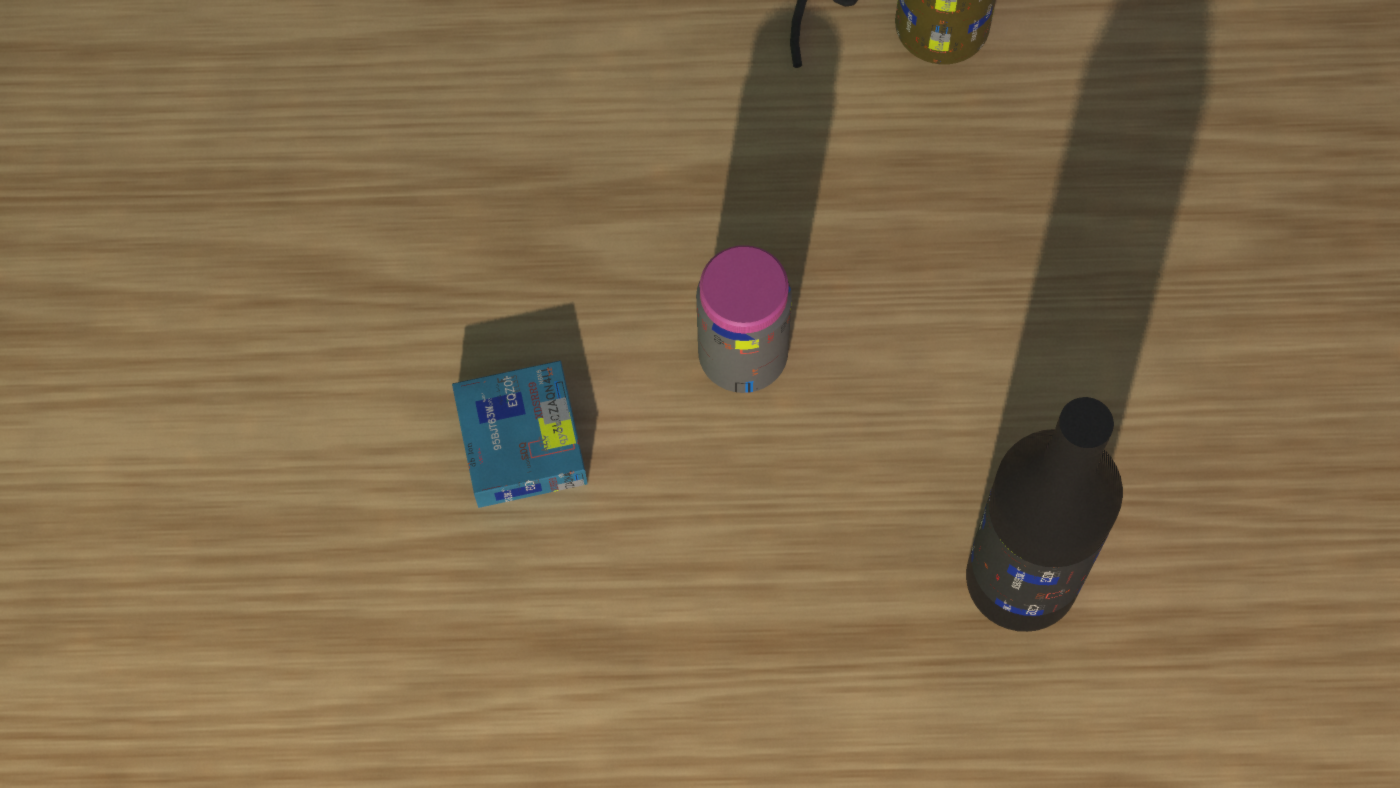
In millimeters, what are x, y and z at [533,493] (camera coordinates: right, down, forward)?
(-113, 68, 1586)

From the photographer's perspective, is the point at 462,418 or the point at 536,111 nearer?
the point at 462,418

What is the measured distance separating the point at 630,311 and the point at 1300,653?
0.510m

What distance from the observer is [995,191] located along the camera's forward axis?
1669mm

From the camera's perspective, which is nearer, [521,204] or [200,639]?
[200,639]

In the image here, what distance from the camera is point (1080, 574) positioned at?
1451mm

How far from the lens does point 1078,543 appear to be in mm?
1378

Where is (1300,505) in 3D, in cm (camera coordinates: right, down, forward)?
(40.7, 7.5, 158.3)

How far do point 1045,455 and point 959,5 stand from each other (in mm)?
416

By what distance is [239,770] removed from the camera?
1528mm

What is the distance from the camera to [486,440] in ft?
5.166

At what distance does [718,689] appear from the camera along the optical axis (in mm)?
1543

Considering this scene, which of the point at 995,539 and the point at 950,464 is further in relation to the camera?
the point at 950,464

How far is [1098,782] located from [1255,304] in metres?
0.360

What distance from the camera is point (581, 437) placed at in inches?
63.26

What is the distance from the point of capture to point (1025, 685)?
60.68 inches

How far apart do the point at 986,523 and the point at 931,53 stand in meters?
0.406
